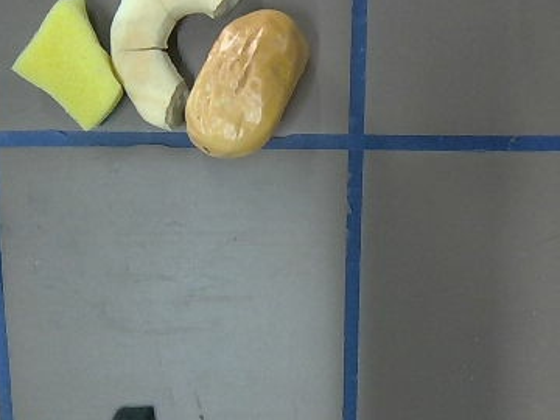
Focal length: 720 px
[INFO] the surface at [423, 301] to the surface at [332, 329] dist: 0.06 m
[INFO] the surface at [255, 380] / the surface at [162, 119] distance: 0.18 m
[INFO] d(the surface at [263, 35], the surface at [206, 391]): 0.23 m
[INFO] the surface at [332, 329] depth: 0.47 m
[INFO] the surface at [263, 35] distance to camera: 0.44 m
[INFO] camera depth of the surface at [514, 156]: 0.46 m
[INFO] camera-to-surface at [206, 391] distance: 0.48 m
